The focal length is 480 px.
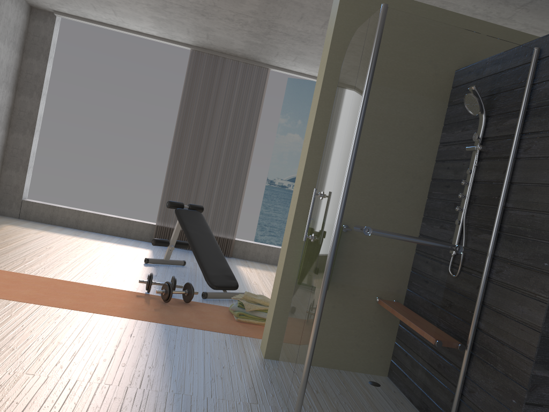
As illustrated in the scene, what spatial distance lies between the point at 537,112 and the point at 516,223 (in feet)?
1.81

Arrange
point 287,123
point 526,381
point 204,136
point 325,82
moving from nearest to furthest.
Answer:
point 526,381, point 325,82, point 204,136, point 287,123

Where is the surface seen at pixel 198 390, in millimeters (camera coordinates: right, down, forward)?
(-401, 967, 2496)

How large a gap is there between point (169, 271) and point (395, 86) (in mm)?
3578

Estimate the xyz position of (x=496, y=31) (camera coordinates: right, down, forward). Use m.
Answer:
(1.51, -1.19, 3.23)

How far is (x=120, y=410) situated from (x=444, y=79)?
7.10 ft

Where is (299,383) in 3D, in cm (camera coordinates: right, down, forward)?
(13, 87, 234)

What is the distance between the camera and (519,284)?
7.21 feet

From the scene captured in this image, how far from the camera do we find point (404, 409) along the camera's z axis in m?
2.40

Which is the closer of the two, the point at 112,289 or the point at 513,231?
the point at 513,231

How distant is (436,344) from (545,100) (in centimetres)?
130

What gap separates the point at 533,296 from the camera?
2109 mm

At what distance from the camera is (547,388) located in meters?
2.04

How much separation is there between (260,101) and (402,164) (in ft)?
15.3

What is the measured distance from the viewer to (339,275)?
230cm

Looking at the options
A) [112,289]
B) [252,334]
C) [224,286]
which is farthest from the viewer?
[224,286]

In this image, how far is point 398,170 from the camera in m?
2.30

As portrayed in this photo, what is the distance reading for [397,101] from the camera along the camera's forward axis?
228 cm

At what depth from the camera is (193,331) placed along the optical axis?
338 cm

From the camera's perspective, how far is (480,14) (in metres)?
3.71

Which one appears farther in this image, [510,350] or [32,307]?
[32,307]

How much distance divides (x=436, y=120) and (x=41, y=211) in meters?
5.71

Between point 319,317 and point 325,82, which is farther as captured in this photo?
point 325,82
